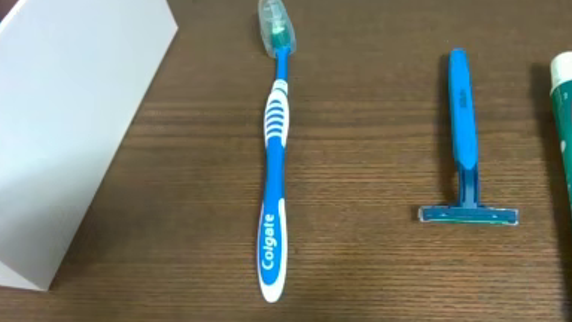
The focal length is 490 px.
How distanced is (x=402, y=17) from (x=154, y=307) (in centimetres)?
22.9

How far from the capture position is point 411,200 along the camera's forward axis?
0.749ft

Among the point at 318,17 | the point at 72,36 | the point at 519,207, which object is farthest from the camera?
the point at 318,17

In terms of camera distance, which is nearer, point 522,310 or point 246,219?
point 522,310

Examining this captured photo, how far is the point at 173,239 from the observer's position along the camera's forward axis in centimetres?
23.8

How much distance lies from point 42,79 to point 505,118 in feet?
0.734

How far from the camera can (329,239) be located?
22.3 cm

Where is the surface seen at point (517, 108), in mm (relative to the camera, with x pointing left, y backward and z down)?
(-126, -252, -29)

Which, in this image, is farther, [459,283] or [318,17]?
[318,17]

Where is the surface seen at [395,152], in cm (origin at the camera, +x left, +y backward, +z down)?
(-5.7, -24.7, -0.4)

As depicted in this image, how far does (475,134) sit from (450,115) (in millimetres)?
20

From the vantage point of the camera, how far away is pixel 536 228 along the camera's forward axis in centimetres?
20.8

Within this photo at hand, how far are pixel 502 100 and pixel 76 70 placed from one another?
8.60 inches

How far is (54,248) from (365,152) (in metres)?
0.157

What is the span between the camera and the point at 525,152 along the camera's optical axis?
0.767 ft

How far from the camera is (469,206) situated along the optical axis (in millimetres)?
210

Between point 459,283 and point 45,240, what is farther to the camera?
point 45,240

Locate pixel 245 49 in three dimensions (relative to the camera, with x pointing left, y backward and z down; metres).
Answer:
(0.025, -0.316, -0.070)

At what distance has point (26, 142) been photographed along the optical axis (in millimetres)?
214

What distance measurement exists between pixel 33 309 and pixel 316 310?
0.130 m

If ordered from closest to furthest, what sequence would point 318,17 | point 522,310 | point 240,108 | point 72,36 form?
point 522,310 → point 72,36 → point 240,108 → point 318,17

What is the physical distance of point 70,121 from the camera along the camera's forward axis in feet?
0.785

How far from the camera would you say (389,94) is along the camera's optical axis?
27.3cm
